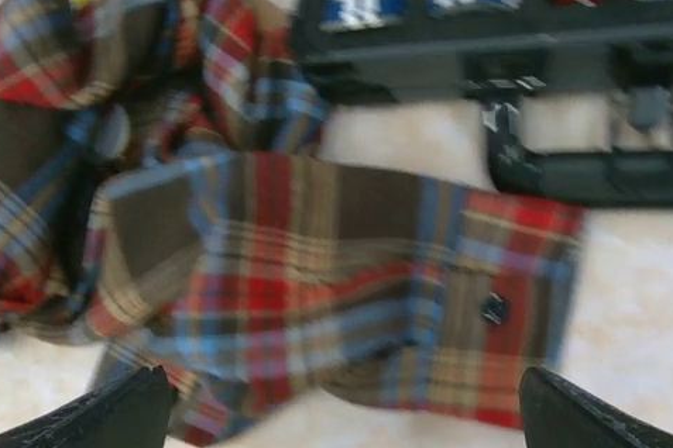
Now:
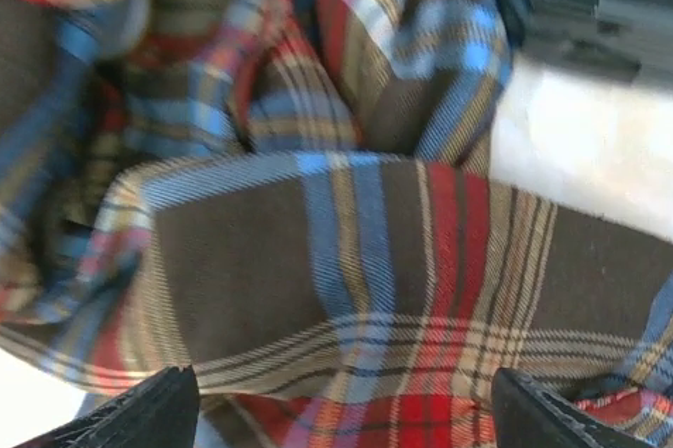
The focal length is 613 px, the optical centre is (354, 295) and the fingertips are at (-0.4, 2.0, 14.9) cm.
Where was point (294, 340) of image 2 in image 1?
[182, 251]
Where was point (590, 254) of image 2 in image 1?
[366, 189]
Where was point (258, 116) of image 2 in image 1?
[174, 157]
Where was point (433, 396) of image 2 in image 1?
[270, 280]
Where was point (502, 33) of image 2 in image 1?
[312, 91]
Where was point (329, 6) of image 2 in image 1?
[213, 98]
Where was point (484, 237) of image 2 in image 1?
[290, 185]
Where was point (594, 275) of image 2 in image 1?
[372, 201]
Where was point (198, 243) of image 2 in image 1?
[132, 215]
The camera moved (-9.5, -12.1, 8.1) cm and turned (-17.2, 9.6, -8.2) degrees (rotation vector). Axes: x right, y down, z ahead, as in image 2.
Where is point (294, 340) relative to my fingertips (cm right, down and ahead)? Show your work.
Match in image 1: (182, 251)
Lens distortion: small
Without the rotation = (182, 251) rotated by (17.2, -9.6, 8.2) degrees = (69, 9)
Parallax in y = 9 − 340 = -331 px
Pixels from centre = 9 − 295 = -286 px
Depth = (focal length × move down − pixels from centre × move ahead) / parallax = (613 × (-12.1) − (-286) × 8.1) / (-331) = (-7417.3 − (-2316.6)) / (-331) = -5100.7 / (-331) = 15.4 cm
Right of the camera = (x − centre x) × depth / focal length = (294 − 354) × 15.4 / 613 = -1.5 cm
Down from the camera = (y − centre y) × depth / focal length = (340 − 295) × 15.4 / 613 = 1.1 cm
Offset = (right, down, depth) − fingertips = (-1.5, 1.1, 15.4) − (-0.4, 2.0, 14.9) = (-1.1, -0.9, 0.5) cm
Is that point where the fingertips would close? maybe
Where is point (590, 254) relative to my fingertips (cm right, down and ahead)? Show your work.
Match in image 1: (366, 189)
Lens distortion: small
Without the rotation = (366, 189) rotated by (17.2, -9.6, 8.2) degrees = (289, -24)
Parallax in x = 289 − 590 = -301 px
Pixels from centre = 289 − 354 = -65 px
Depth = (focal length × move right − pixels from centre × move ahead) / parallax = (613 × (-9.5) − (-65) × 8.1) / (-301) = (-5823.5 − (-526.5)) / (-301) = -5297 / (-301) = 17.6 cm
Right of the camera = (x − centre x) × depth / focal length = (590 − 354) × 17.6 / 613 = 6.8 cm
Down from the camera = (y − centre y) × depth / focal length = (254 − 295) × 17.6 / 613 = -1.2 cm
Offset = (right, down, depth) − fingertips = (6.8, -1.2, 17.6) − (-0.4, 2.0, 14.9) = (7.2, -3.2, 2.7) cm
Is that point where the fingertips would close? no
